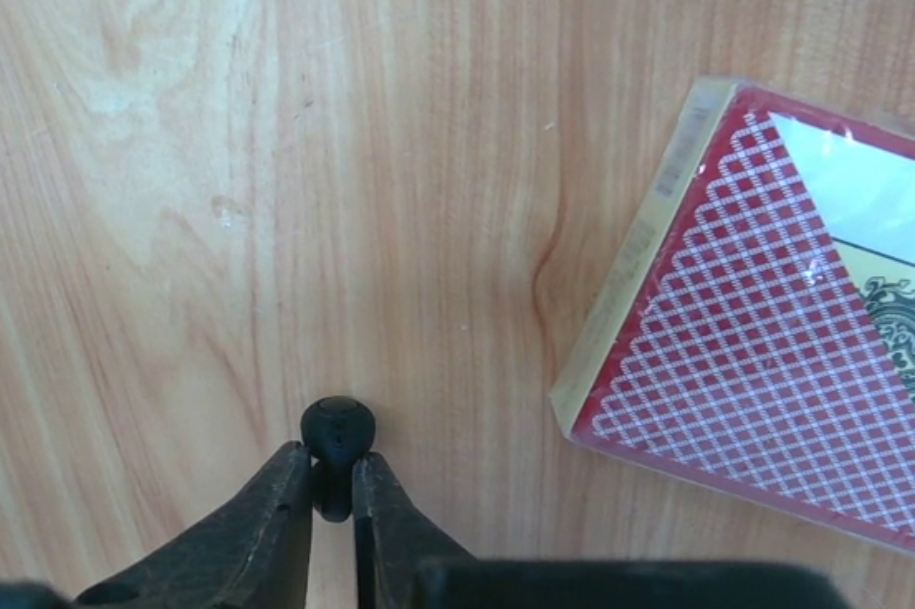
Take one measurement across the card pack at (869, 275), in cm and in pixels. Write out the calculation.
Real size ≈ 6.6 cm
Edge pixels: (791, 514), (914, 140)
Size in the image = √((914 − 791)² + (514 − 140)²) = 394 px
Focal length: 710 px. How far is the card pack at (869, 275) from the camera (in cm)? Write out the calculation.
Depth = focal length × real size ÷ size in the image = 710 × 6.6 ÷ 394 = 11.9 cm
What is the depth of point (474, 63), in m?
0.126
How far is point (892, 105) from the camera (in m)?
0.122
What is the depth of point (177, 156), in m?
0.138
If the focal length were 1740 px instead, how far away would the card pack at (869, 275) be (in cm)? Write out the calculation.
Depth = focal length × real size ÷ size in the image = 1740 × 6.6 ÷ 394 = 29.1 cm
